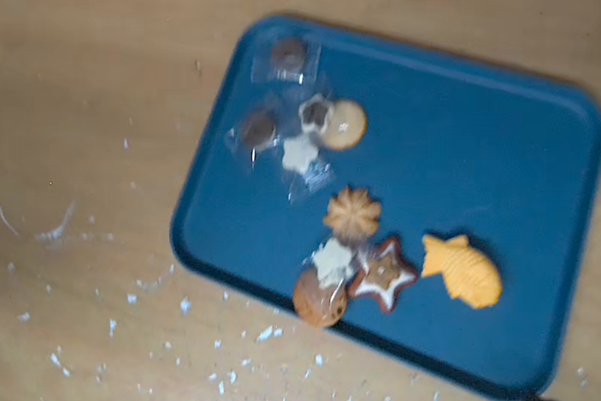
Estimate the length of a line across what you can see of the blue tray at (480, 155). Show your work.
Physical size ≈ 30.8 cm
Edges: (201, 139), (580, 257)
Size in the image = √((580 − 201)² + (257 − 139)²) = 397 px
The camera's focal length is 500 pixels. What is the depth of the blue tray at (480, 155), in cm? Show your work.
Depth = focal length × physical size ÷ size in the image = 500 × 30.8 ÷ 397 = 38.8 cm
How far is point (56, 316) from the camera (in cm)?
43.6
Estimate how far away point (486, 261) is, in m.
0.351
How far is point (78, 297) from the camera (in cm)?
43.5
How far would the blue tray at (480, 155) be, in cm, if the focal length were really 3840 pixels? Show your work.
Depth = focal length × physical size ÷ size in the image = 3840 × 30.8 ÷ 397 = 297.9 cm
